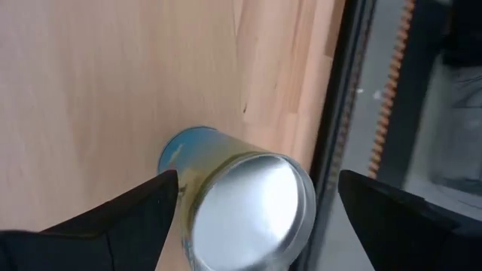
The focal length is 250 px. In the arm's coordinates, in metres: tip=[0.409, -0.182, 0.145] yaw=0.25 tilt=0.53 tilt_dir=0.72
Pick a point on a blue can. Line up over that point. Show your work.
Blue can: pixel (241, 196)
Spot straight below the gripper: (242, 168)
Error right in the image ~ 0.000 m
Error up in the image ~ -0.016 m
Image right, in the arm's axes = (cos(yaw), sin(yaw)) = (cos(0.25), sin(0.25)) = (0.969, 0.247)
Image up, in the arm's axes = (-sin(yaw), cos(yaw)) = (-0.247, 0.969)
Move = error right * image right + error up * image up = 0.000 * (0.969, 0.247) + (-0.016) * (-0.247, 0.969) = (0.004, -0.016) m
Target = tip + move = (0.409, -0.182) + (0.004, -0.016) = (0.413, -0.198) m
Distance to move = sqrt(0.004**2 + (-0.016)**2) = 0.016 m
Lined up before the move (within 0.02 m)? 0.016 < 0.02, so yes
